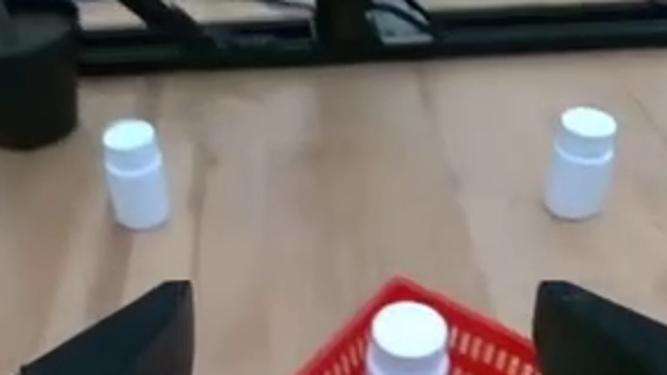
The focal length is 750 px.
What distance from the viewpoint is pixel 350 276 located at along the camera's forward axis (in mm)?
488

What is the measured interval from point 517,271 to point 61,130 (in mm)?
378

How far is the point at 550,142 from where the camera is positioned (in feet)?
1.993

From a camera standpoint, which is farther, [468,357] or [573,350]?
[468,357]

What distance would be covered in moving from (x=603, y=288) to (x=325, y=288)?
0.174 meters

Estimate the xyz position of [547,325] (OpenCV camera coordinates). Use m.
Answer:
(0.029, 0.019, 0.103)

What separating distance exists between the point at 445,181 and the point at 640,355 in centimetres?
48.9

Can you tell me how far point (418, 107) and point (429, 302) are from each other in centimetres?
28.3

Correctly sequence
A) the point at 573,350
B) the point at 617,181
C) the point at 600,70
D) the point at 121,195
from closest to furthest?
the point at 573,350, the point at 121,195, the point at 617,181, the point at 600,70

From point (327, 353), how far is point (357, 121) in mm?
298

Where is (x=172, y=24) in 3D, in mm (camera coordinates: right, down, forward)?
(-151, -152, 687)

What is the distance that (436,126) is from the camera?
627 millimetres

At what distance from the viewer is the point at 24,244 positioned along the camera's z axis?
0.511 m

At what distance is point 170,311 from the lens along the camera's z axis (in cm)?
9.2

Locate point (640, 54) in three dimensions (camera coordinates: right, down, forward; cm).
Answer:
(28.8, -12.6, 72.0)

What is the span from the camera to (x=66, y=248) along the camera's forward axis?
0.507 meters

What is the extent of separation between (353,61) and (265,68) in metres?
0.084

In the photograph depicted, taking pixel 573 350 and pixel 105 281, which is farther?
pixel 105 281

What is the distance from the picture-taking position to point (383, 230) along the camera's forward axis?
523 millimetres

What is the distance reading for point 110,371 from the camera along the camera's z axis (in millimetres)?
74

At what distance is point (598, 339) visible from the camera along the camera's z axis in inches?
3.50

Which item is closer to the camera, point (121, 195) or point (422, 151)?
point (121, 195)

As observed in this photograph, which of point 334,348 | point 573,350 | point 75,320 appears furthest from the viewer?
point 75,320
